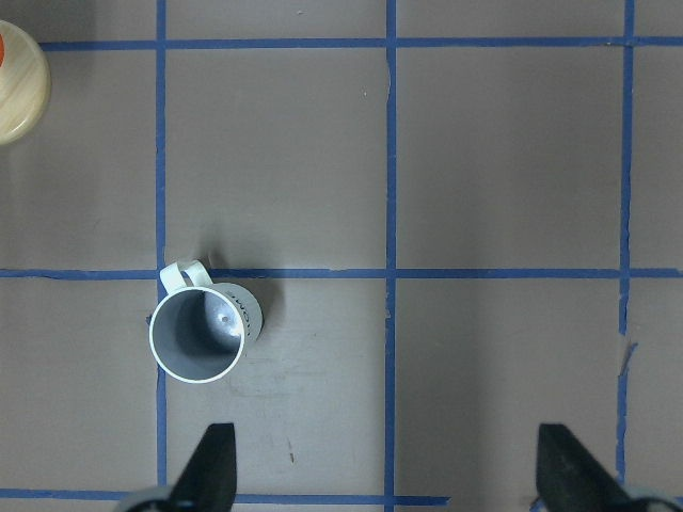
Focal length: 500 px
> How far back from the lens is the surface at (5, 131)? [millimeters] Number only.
496
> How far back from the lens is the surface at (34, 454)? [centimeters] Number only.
53.0
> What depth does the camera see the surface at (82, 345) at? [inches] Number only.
20.7
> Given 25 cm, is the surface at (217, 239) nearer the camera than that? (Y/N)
N
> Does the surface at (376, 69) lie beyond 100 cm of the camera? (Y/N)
N
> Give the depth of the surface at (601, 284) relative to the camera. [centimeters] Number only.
51.3
